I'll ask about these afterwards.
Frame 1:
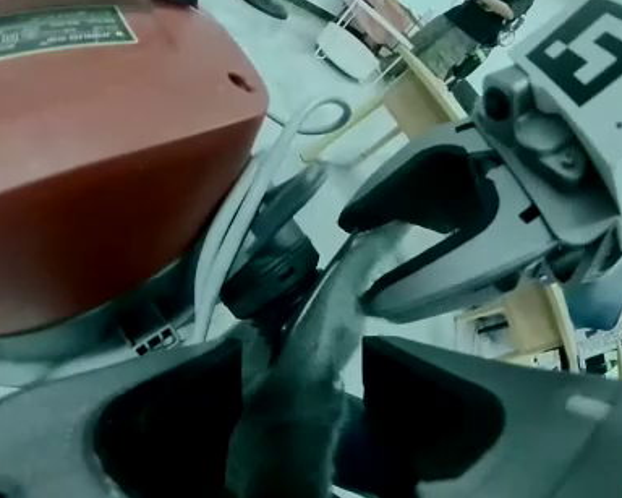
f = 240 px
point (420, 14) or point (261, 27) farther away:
Point (420, 14).
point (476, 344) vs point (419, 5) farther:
Point (419, 5).
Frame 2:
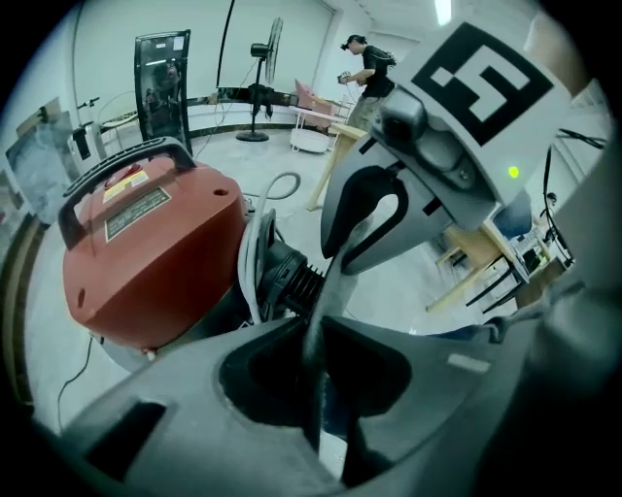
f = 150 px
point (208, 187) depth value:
0.101 m.
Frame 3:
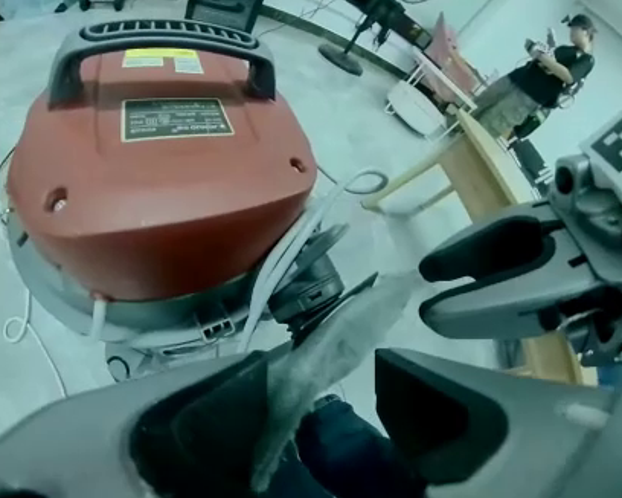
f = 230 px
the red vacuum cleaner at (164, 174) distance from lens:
0.089 m.
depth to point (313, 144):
0.882 m.
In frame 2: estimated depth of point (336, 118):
1.177 m.
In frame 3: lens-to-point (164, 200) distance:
0.084 m.
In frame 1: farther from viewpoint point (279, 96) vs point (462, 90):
Point (462, 90).
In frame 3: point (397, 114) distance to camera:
1.519 m.
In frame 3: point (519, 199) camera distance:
0.414 m.
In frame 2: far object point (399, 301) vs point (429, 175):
Point (399, 301).
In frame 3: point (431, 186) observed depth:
1.230 m.
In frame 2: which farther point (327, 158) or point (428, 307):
Point (327, 158).
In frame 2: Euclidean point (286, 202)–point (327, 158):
1.085 m.
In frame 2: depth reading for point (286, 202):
0.843 m.
